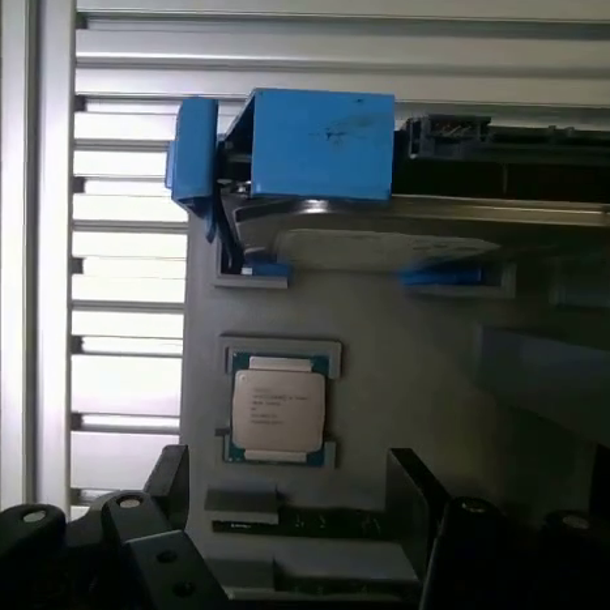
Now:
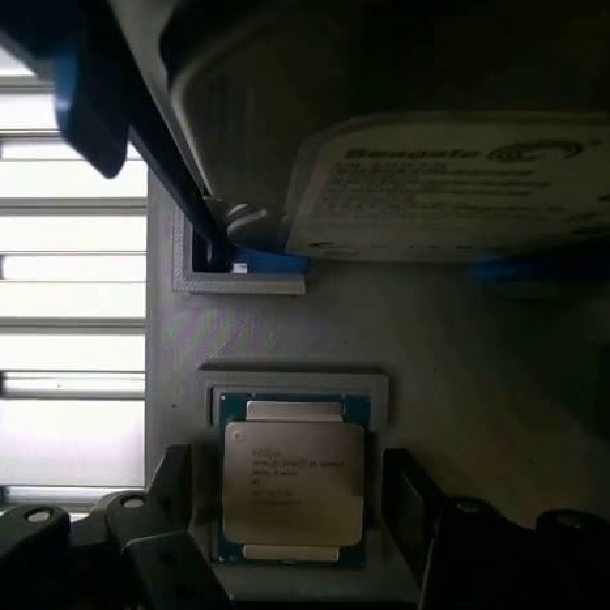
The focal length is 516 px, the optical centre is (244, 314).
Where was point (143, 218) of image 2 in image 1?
[184, 236]
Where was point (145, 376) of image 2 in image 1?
[183, 341]
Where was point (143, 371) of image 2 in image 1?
[181, 338]
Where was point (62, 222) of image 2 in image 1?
[129, 237]
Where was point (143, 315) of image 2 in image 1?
[182, 301]
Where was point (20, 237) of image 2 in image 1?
[101, 246]
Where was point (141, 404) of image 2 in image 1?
[179, 360]
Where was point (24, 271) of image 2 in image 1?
[103, 269]
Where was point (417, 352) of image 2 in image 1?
[362, 329]
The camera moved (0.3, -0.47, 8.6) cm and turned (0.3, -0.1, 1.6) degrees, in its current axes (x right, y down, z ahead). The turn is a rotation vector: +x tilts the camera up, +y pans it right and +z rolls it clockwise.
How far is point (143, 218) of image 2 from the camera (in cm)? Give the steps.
Same point in image 1: (184, 236)
Lens distortion: small
Without the rotation = (184, 236) rotated by (-0.3, 0.1, -1.6) degrees = (183, 240)
Disparity in x = 183 - 143 = 40 px
Pixels from centre = 183 - 244 = -61 px
Depth = (focal length * move right - pixels from centre * move ahead) / disparity = (516 * 0.3 - (-61) * 8.6) / 40 = (154.8 - (-524.6)) / 40 = 679.4 / 40 = 17.0 cm
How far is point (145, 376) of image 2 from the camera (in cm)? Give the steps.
Same point in image 1: (183, 341)
Lens distortion: small
Without the rotation = (183, 341) rotated by (-0.3, 0.1, -1.6) degrees = (185, 345)
Disparity in x = 185 - 145 = 40 px
Pixels from centre = 185 - 244 = -59 px
Depth = (focal length * move right - pixels from centre * move ahead) / disparity = (516 * 0.3 - (-59) * 8.6) / 40 = (154.8 - (-507.4)) / 40 = 662.2 / 40 = 16.6 cm
